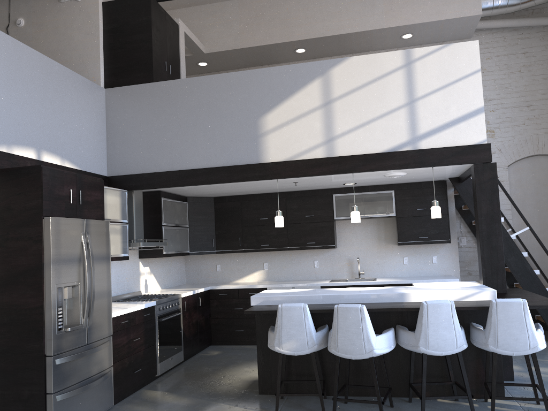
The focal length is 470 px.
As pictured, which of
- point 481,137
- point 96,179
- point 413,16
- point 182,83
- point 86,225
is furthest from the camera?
point 413,16

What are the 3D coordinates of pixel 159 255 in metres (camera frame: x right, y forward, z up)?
(-1.55, 6.41, -0.58)

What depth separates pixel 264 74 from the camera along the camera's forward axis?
5453mm

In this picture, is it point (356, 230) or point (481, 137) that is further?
point (356, 230)

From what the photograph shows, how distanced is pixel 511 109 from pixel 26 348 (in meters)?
7.25

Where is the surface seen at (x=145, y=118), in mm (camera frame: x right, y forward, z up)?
(-1552, 5745, 1142)

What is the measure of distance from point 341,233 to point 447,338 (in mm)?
3731

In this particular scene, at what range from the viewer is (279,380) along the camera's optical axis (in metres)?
4.11

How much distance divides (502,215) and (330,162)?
11.8ft

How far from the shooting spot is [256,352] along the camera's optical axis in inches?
258

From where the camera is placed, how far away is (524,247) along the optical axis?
718cm

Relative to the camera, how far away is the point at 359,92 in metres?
5.20

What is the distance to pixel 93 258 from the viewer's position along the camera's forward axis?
14.0 feet

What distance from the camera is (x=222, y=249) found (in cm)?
753

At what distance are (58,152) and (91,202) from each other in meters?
0.93

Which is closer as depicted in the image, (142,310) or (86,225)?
(86,225)

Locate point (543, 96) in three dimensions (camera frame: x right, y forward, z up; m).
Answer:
(4.15, 7.31, 1.80)

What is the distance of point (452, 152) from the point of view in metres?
4.93

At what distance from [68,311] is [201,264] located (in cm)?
394

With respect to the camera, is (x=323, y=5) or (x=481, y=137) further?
(x=323, y=5)

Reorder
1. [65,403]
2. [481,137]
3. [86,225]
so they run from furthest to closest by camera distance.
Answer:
[481,137] → [86,225] → [65,403]

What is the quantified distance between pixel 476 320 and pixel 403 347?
2.27 ft

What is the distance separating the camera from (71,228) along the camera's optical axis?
3.99 meters
